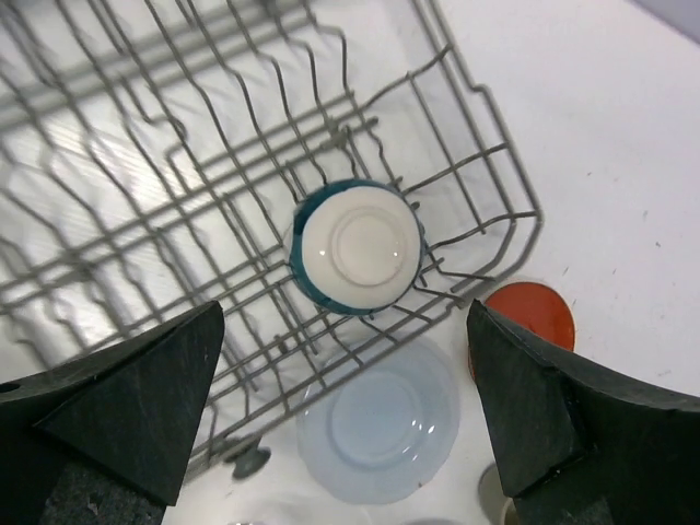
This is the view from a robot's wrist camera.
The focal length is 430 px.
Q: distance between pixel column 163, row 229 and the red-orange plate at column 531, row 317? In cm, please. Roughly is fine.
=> Straight line: 35cm.
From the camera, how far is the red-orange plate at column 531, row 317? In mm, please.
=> 423mm.
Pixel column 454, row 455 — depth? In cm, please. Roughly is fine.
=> It's 42cm away.
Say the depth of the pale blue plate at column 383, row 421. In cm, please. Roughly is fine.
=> About 39cm from the camera.
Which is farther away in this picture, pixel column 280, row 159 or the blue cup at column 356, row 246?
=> Pixel column 280, row 159 is the more distant one.
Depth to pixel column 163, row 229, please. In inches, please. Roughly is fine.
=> Around 13in.
